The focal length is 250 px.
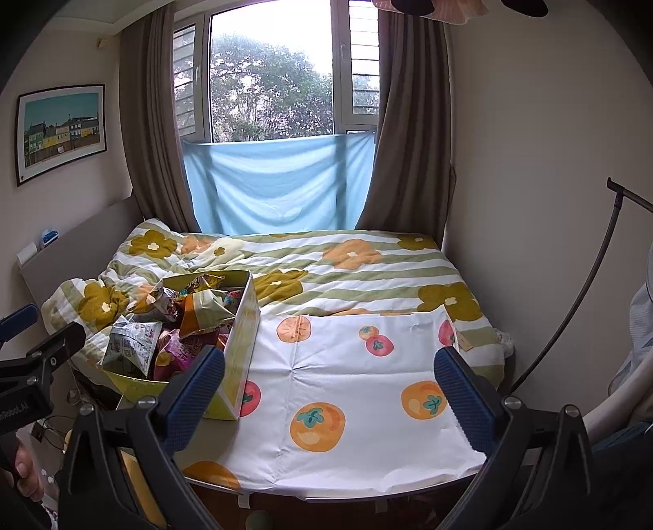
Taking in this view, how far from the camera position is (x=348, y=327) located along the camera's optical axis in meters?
0.570

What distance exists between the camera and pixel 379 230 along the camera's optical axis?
5.127 feet

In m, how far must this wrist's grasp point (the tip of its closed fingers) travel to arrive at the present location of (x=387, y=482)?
0.306

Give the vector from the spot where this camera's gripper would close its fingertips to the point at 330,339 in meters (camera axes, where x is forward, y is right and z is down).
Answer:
(0.407, 0.007, 0.094)

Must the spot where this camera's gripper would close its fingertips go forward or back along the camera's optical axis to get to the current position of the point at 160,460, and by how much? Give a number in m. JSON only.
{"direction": "back", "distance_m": 0.088}

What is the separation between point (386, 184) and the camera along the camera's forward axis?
1372mm

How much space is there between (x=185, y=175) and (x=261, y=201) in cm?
58.5

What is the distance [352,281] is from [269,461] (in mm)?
831

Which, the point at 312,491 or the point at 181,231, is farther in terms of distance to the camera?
the point at 181,231

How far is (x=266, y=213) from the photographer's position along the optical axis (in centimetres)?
167.7

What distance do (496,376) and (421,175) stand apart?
1.196 meters

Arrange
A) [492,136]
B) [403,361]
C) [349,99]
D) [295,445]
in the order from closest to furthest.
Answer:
[295,445]
[403,361]
[492,136]
[349,99]

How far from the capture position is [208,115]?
1.295 meters

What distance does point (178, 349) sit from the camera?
340 mm

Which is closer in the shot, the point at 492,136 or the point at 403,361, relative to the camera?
the point at 403,361

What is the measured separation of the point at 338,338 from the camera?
21.23 inches

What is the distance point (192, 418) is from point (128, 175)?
78.00 inches

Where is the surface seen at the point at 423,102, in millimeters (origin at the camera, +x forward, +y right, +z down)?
(1088, 554, -1009)

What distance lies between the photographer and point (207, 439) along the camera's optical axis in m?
0.325

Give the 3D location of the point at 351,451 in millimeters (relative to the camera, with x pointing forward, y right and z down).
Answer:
(320, 39, 266)

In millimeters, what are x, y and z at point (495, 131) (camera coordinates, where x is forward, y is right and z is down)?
(781, 752, -658)

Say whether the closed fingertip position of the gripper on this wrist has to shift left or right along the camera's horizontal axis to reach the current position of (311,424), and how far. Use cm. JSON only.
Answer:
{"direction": "left", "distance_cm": 2.6}

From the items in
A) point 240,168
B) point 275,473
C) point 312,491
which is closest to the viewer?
point 312,491

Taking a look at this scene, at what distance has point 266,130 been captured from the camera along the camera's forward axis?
4.613ft

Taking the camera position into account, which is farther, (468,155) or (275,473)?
(468,155)

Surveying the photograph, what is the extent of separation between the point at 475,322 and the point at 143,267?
149.0 centimetres

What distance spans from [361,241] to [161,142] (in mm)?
1448
